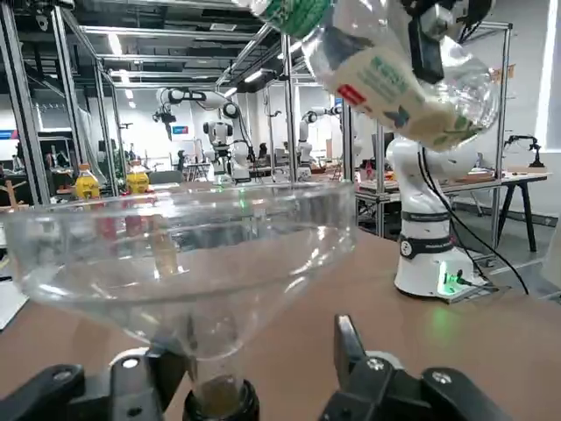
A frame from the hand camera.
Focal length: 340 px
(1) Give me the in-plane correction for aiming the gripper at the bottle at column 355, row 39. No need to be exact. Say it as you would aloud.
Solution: Right by seven centimetres, then up by eighteen centimetres
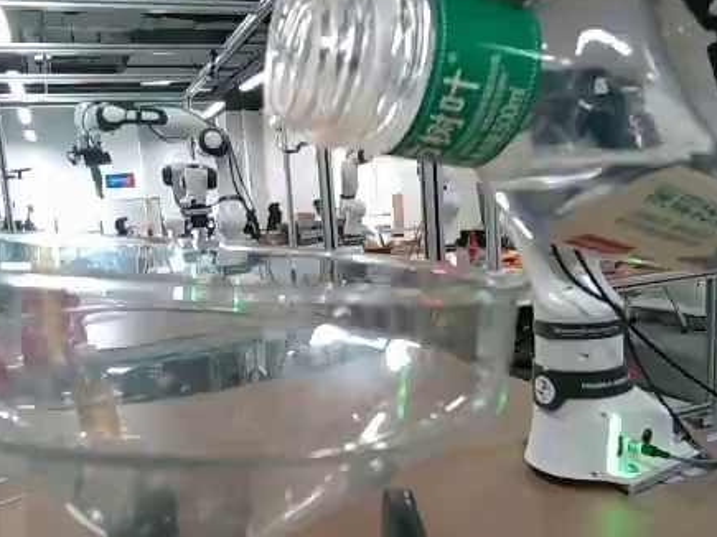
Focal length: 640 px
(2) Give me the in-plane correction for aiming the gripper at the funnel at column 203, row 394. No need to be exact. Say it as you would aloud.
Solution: Left by one centimetre, then up by four centimetres
